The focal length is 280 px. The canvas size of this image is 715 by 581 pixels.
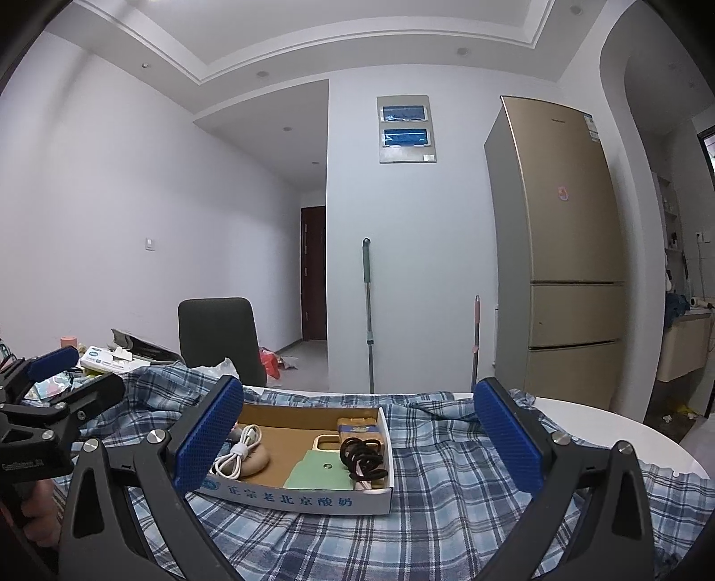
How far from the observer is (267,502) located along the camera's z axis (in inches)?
8.09

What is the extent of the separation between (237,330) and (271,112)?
6.289 feet

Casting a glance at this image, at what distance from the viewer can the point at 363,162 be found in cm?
146.5

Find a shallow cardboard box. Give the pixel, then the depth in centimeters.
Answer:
(304, 498), 20.2 centimeters

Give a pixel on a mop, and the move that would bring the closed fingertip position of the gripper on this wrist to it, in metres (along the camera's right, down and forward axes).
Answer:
[368, 313], offset (0.064, 0.041, 1.355)

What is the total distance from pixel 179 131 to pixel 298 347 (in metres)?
3.272

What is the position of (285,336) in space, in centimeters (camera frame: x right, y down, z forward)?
(-100.1, 54.0, 379.1)

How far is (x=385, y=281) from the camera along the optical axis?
147.3 centimetres

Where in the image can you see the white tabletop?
(626, 429)

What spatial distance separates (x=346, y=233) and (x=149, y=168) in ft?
5.093

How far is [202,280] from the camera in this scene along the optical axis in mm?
2138

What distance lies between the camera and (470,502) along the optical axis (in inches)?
8.25

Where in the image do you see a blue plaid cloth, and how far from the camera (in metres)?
(447,469), 0.262 metres

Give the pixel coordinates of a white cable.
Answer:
[238, 449]

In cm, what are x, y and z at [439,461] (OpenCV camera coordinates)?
(10.2, 20.0, 28.5)

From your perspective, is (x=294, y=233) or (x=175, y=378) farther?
(x=294, y=233)

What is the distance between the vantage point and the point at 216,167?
2.172m

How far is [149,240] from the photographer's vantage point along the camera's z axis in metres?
1.516

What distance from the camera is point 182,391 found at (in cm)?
37.8

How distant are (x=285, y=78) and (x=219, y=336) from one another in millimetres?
1850

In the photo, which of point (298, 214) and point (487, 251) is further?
point (298, 214)

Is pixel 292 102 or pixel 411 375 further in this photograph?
pixel 292 102

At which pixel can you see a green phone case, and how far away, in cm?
(320, 473), 25.2 cm
